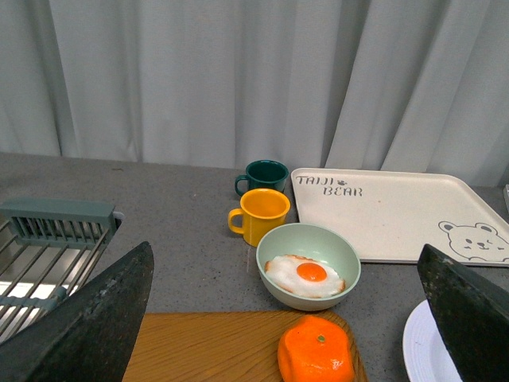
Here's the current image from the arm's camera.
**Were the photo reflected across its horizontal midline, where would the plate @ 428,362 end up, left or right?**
right

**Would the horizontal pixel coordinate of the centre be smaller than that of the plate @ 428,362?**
yes

